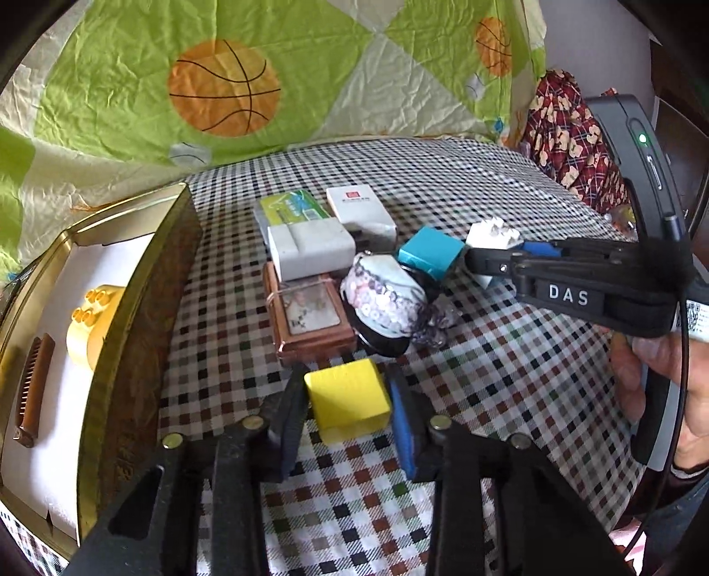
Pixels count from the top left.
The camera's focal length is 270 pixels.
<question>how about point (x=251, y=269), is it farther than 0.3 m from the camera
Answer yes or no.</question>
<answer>no</answer>
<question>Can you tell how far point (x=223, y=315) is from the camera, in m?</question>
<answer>0.164</answer>
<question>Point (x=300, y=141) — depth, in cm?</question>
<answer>37.3</answer>
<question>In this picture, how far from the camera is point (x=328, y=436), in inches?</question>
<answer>3.7</answer>
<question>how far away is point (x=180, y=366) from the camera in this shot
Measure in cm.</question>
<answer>13.7</answer>
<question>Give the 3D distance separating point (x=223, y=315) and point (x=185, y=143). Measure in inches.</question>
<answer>11.9</answer>
